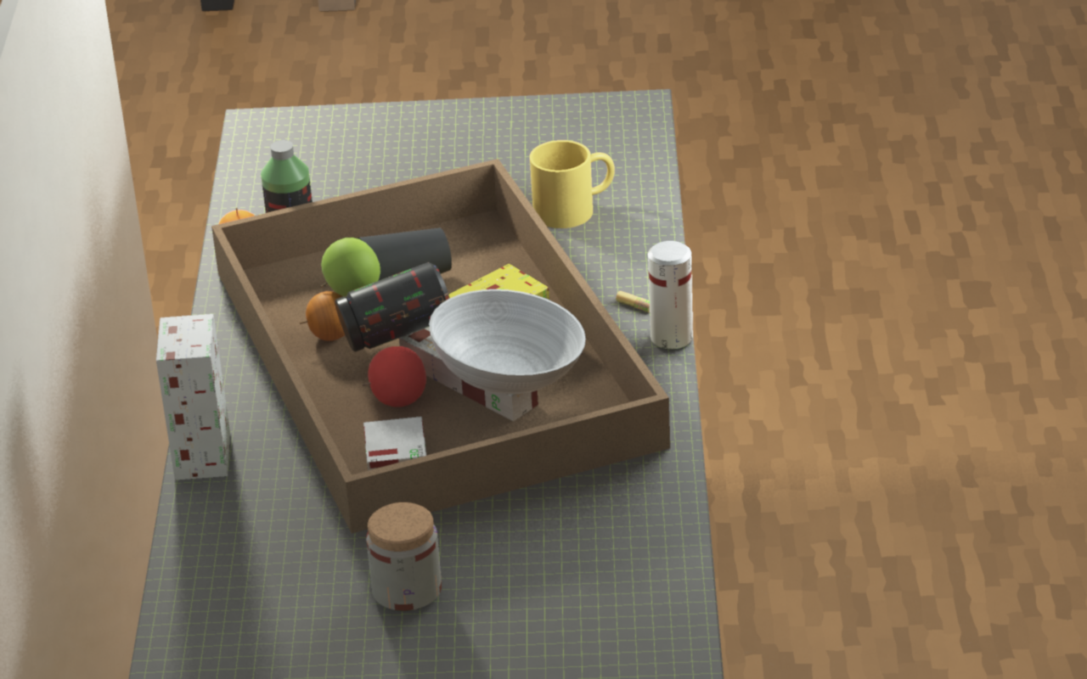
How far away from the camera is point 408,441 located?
10.917 feet

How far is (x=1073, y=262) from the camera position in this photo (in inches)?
185.37

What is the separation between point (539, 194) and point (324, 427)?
1.965ft

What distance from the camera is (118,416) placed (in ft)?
12.916

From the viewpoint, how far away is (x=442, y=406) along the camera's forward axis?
11.254ft

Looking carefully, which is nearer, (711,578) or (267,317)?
(711,578)

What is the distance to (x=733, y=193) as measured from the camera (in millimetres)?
4943

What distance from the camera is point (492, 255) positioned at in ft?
12.152

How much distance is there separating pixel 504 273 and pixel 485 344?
0.147m

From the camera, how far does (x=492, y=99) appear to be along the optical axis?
13.288 feet

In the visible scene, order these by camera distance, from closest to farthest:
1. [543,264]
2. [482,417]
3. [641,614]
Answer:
[641,614]
[482,417]
[543,264]

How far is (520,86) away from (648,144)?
1397 mm

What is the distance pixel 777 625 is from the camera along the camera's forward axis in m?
3.985

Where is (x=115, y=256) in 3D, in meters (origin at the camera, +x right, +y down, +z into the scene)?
(-0.608, -0.118, 3.974)

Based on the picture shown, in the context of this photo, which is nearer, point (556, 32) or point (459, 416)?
point (459, 416)

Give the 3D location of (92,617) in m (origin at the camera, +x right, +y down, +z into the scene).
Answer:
(-0.593, 0.365, 3.673)

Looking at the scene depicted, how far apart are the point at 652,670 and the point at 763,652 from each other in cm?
94.3
